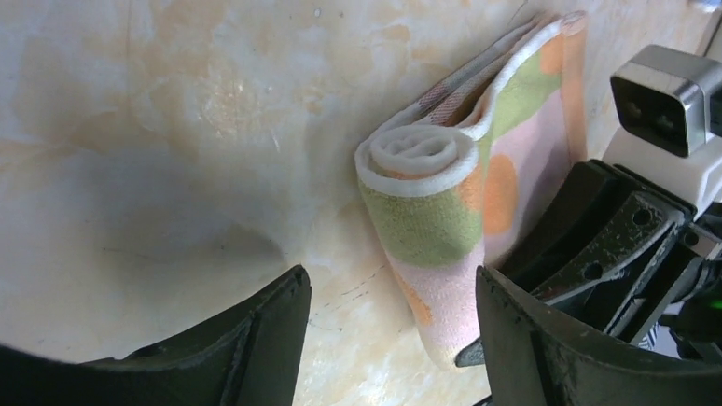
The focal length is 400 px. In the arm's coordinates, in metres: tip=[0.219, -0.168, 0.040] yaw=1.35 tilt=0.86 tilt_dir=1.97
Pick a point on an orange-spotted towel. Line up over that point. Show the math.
Orange-spotted towel: at (463, 163)
Where the gripper would land: (340, 248)
Offset right in the image ≈ 0.021 m
Offset up in the image ≈ 0.041 m
Image right, in the arm's axes = (cos(yaw), sin(yaw)) = (cos(1.35), sin(1.35)) = (0.219, 0.976)
Image up, in the arm's axes = (-sin(yaw), cos(yaw)) = (-0.976, 0.219)
Move = offset right × image right + offset up × image up = 0.021 × (0.219, 0.976) + 0.041 × (-0.976, 0.219) = (-0.035, 0.029) m
Goal = tip + move = (0.219, -0.168) + (-0.035, 0.029) = (0.184, -0.139) m
Length of the move = √((-0.035)² + 0.029²) = 0.045 m
Already lined up (within 0.02 m)? 0.045 ≥ 0.02, so no
